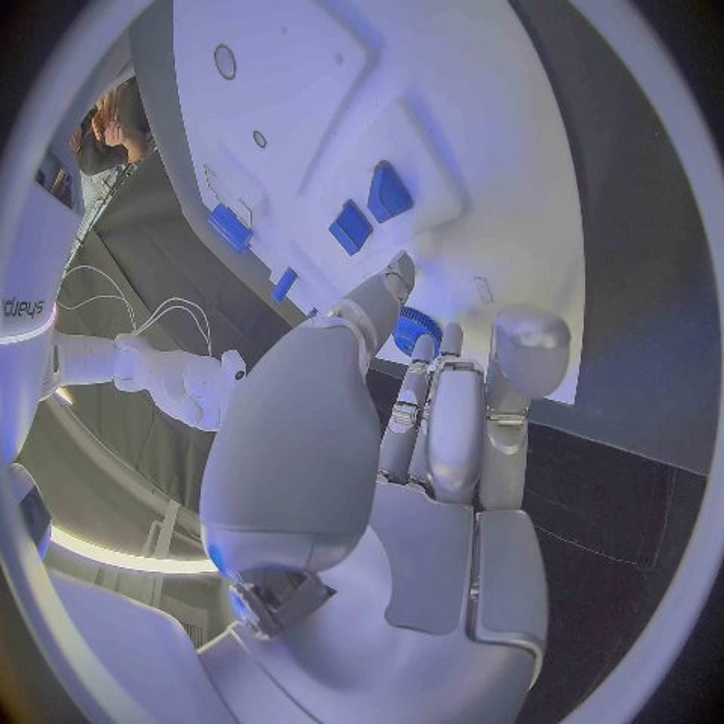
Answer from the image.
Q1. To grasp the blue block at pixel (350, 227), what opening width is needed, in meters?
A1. 0.020 m.

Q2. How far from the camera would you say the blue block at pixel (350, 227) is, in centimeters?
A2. 11.2 cm.

